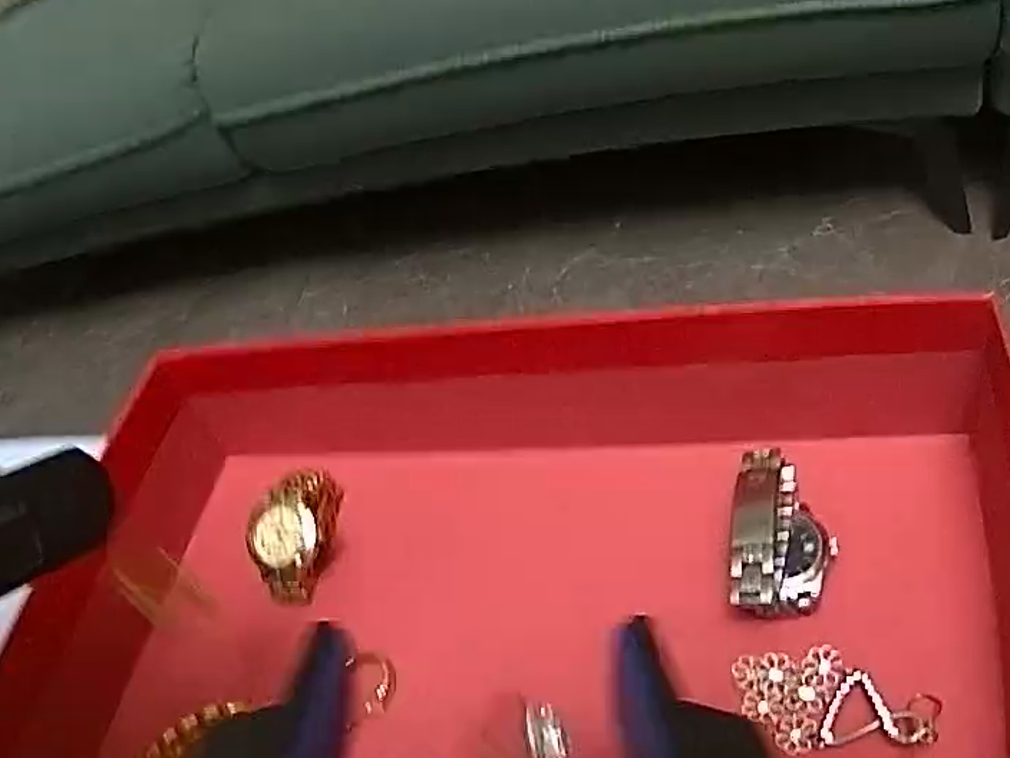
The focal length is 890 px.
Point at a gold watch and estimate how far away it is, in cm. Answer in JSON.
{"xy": [290, 531], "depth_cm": 23.7}
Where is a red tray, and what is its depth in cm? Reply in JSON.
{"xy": [537, 480], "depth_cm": 24.6}
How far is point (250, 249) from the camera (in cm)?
115.6
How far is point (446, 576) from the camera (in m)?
0.234
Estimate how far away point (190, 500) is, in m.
0.271
